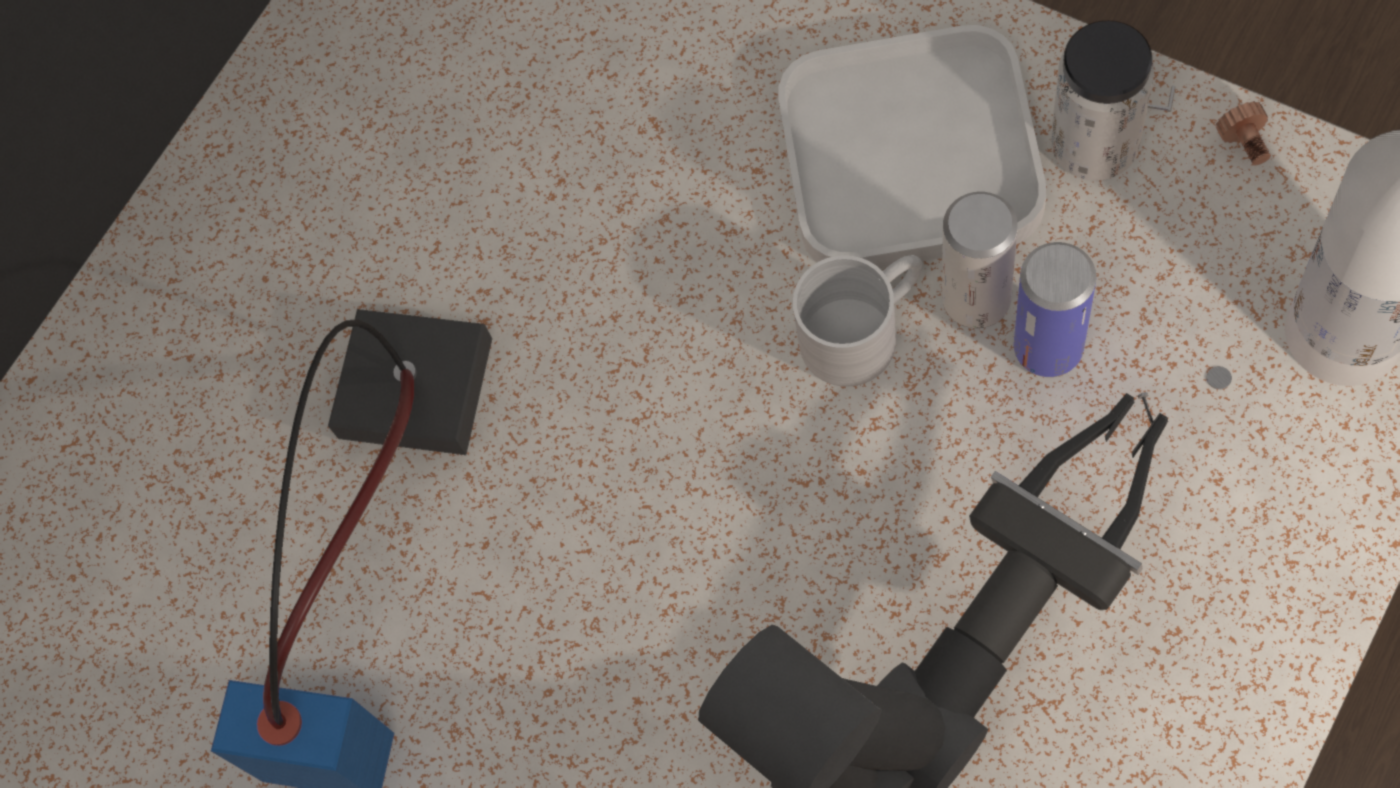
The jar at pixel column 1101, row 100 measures 0.2 ft across.
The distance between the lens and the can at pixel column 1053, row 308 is 4.6 ft.
